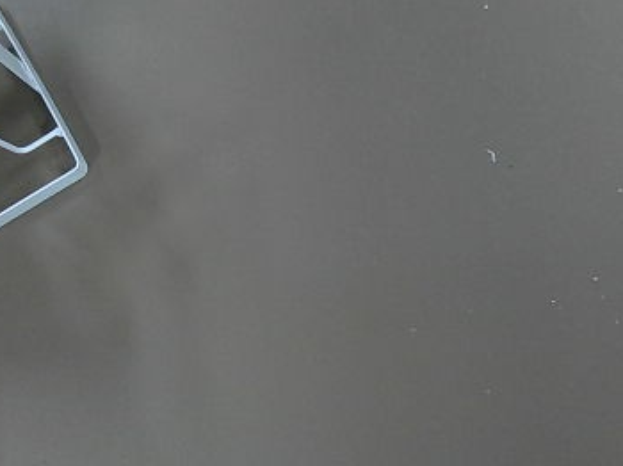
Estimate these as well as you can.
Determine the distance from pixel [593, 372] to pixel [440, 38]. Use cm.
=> 20.0 centimeters
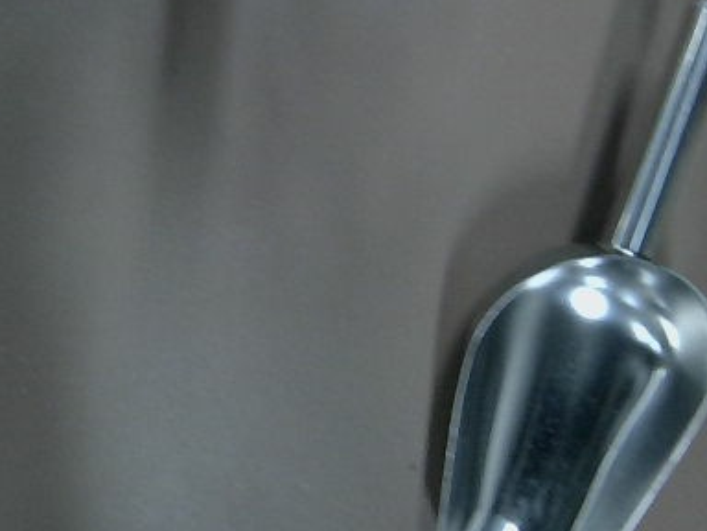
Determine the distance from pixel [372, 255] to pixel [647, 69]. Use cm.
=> 13.6 centimeters
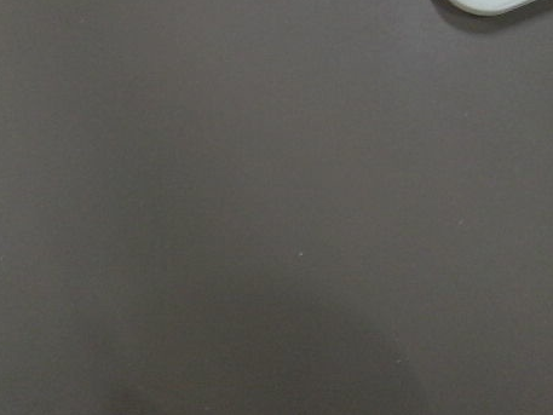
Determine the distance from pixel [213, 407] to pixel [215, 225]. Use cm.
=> 10.8 centimeters
